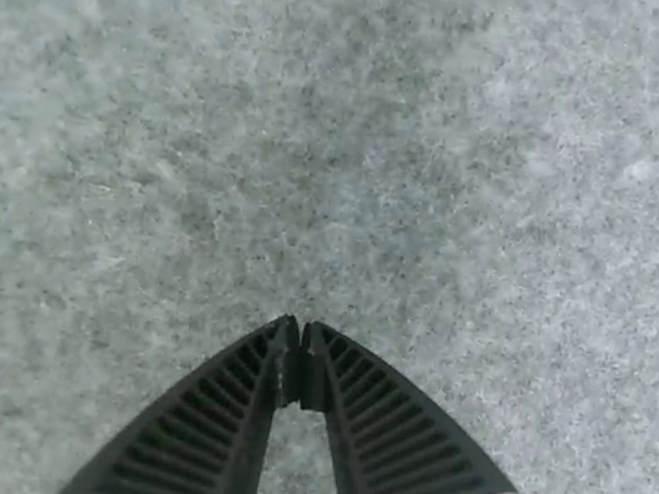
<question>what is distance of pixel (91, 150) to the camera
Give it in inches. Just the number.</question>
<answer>5.8</answer>
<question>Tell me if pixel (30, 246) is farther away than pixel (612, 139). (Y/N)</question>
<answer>N</answer>
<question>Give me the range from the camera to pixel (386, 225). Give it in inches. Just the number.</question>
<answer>6.1</answer>
